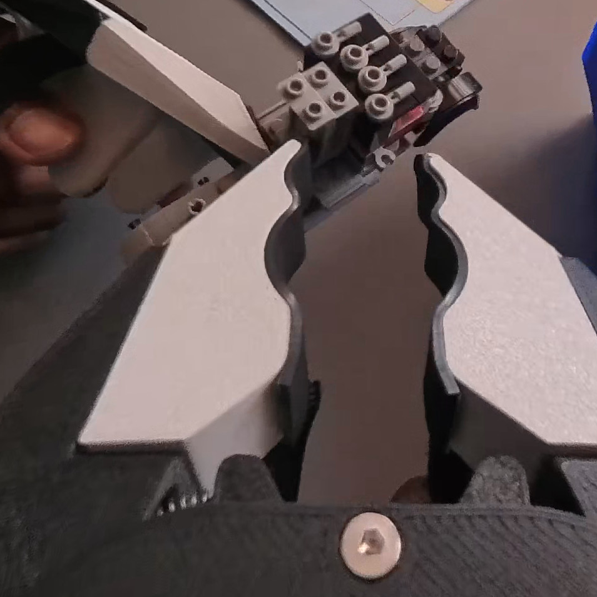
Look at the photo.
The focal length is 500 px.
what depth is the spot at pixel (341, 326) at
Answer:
Roughly 0.221 metres.
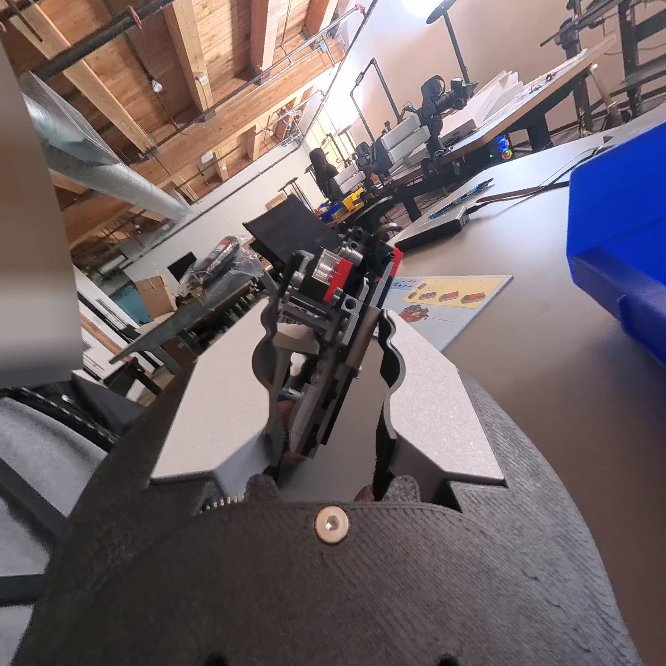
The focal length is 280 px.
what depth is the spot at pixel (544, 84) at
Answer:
Roughly 1.105 metres.
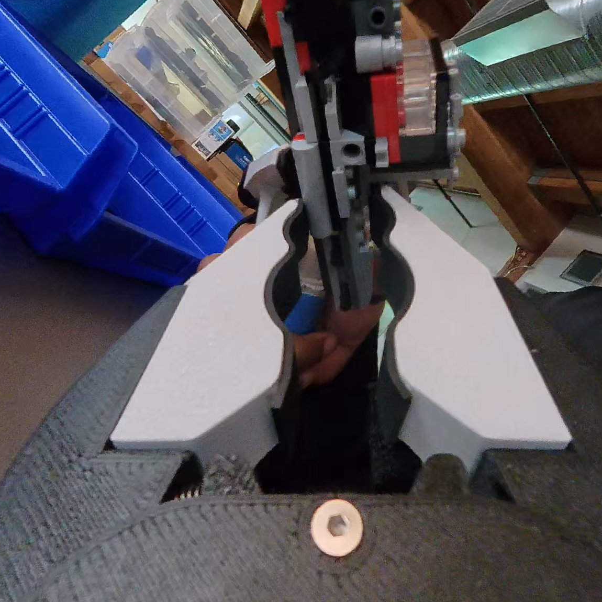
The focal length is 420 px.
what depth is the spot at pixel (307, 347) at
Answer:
Roughly 0.228 metres.
